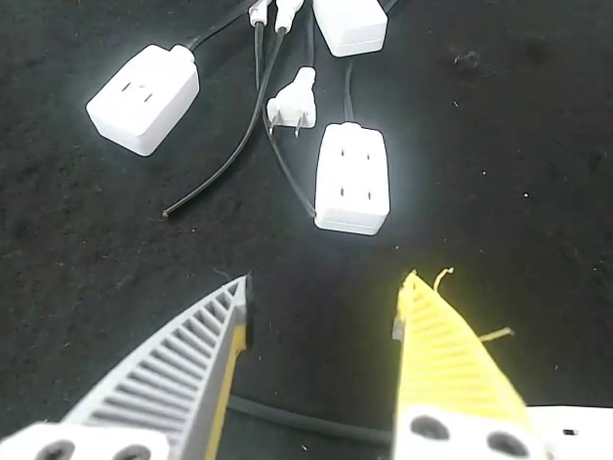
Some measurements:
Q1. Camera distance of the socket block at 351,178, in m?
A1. Somewhere near 0.196 m.

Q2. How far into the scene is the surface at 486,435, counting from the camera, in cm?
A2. The camera is 7.6 cm from the surface at 486,435.

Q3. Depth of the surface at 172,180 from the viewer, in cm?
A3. Approximately 20.5 cm.

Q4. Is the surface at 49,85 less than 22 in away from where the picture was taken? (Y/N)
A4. Y

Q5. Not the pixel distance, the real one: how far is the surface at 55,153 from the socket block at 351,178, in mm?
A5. Straight line: 137 mm.

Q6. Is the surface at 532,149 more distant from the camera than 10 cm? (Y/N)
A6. Y

